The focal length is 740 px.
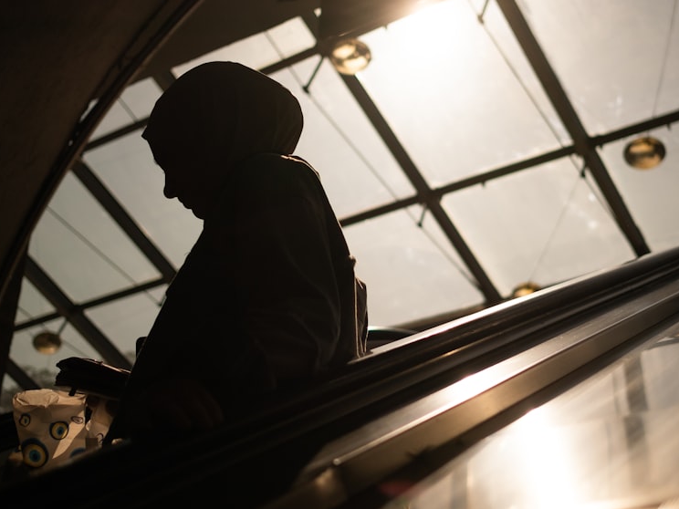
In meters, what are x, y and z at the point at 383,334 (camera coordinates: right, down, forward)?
(0.21, 0.39, 3.60)

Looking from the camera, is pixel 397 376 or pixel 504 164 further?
pixel 504 164

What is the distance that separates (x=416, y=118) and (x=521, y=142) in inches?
59.7

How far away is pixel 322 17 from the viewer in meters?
6.21

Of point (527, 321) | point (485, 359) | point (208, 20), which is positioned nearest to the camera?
point (485, 359)

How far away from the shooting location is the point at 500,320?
2.31 metres

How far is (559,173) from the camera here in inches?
422

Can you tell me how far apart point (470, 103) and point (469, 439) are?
9321 millimetres

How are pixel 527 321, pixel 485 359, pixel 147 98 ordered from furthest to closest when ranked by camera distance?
pixel 147 98
pixel 527 321
pixel 485 359

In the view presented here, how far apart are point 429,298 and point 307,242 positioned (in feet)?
35.1

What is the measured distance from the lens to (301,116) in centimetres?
239

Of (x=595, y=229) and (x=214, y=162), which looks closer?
(x=214, y=162)

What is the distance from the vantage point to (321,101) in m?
10.5

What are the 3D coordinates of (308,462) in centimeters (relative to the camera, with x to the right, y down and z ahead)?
(-5, 36, 131)

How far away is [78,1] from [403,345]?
4.60m

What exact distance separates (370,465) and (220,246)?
2.57ft

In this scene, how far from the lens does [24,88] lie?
5569 mm

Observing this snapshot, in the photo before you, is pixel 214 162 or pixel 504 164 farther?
pixel 504 164

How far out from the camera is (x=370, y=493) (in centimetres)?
128

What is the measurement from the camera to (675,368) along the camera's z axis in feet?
6.46

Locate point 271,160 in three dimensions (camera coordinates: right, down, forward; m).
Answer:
(-0.18, -0.25, 1.95)

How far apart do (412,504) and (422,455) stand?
0.20 metres

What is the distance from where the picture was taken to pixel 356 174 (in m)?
11.2
